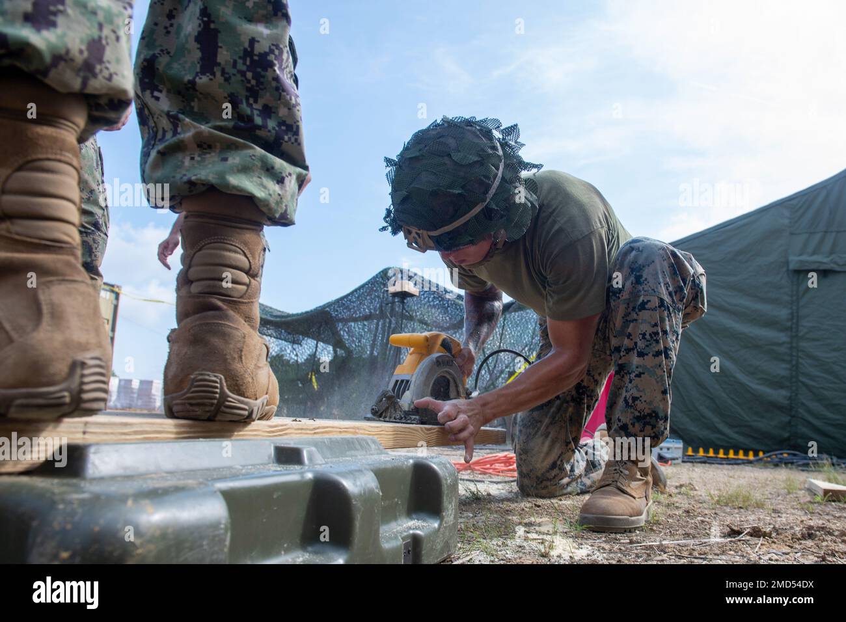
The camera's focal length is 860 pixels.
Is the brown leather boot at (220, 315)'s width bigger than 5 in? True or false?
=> false
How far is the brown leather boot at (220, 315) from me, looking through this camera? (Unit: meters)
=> 1.018 m
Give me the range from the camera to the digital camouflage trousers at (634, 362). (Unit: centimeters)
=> 147.5 cm
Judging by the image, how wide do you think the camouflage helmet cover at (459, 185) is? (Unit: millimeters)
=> 275 mm
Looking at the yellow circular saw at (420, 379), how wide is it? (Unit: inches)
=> 9.1 in
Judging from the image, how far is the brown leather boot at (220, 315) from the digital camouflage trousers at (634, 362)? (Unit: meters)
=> 0.760 m
